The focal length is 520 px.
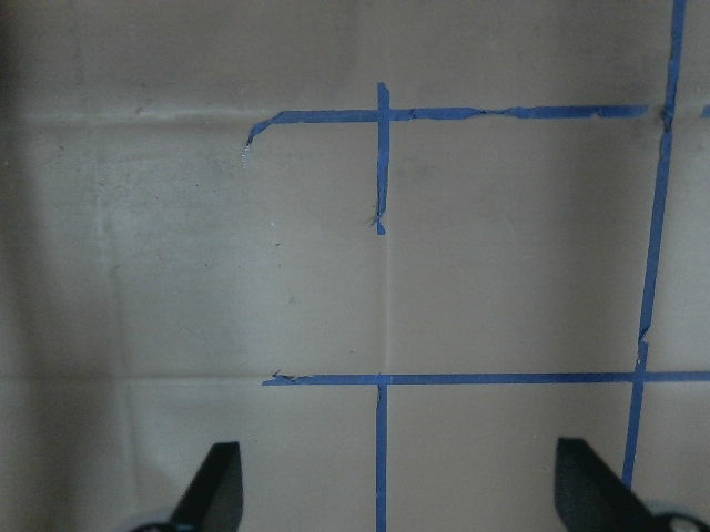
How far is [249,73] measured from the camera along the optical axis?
1.411 ft

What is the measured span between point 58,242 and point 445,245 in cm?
34.8

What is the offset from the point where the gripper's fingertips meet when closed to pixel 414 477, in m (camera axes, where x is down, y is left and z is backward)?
(0.152, -0.045, -0.352)

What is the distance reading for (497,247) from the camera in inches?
18.09

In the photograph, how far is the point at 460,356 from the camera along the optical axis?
1.584 feet

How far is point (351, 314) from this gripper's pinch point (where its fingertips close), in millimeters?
316

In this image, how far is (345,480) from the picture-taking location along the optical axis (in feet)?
1.69

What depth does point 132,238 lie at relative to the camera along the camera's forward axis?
1.518 ft

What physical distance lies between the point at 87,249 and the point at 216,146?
0.502 ft

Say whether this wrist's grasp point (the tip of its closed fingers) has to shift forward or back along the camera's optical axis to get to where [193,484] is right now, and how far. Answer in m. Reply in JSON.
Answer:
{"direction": "back", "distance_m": 0.038}

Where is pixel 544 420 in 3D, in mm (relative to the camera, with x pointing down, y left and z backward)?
(149, -180, -496)

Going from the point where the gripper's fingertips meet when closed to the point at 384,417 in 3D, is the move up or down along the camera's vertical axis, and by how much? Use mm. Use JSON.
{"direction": "down", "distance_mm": 88}

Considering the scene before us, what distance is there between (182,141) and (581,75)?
0.34m

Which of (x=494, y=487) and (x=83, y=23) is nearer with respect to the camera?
(x=83, y=23)

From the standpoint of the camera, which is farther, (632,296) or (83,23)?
(632,296)

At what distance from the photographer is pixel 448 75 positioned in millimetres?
428

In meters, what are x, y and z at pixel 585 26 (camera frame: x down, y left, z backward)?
(-0.195, -0.185, -0.418)

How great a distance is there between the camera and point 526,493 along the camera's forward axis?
0.51 metres

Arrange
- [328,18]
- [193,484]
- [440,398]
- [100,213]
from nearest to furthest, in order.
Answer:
[193,484] → [328,18] → [100,213] → [440,398]

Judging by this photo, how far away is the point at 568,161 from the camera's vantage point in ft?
1.45

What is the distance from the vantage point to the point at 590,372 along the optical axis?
485mm

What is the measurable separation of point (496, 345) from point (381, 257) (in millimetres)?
136

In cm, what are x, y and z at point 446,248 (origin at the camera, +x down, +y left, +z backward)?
(-1.5, -8.0, -46.1)

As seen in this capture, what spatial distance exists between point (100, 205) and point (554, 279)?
0.41 metres

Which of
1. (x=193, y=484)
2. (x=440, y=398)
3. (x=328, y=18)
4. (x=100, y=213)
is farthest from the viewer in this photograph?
(x=440, y=398)

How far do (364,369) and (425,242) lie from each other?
134mm
